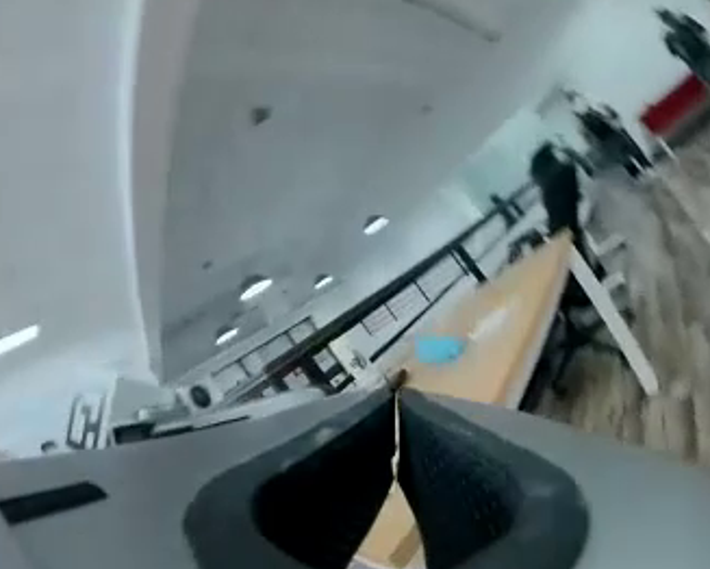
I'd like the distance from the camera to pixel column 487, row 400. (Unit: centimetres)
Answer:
47.8 centimetres.
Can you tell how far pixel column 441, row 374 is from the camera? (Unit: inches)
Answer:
28.7 inches.
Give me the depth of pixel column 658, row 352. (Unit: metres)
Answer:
1.145 metres.
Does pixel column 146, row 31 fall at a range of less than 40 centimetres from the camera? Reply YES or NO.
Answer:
NO.
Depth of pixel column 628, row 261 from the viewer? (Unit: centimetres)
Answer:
207.8 centimetres.
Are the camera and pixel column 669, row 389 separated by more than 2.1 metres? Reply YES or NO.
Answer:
NO.
